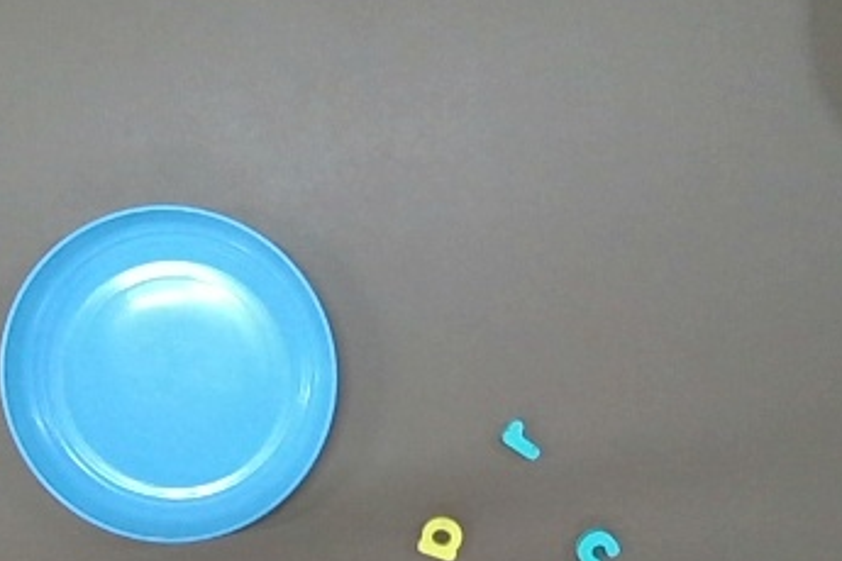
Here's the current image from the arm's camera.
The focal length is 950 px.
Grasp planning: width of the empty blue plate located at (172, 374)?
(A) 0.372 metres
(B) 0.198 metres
B
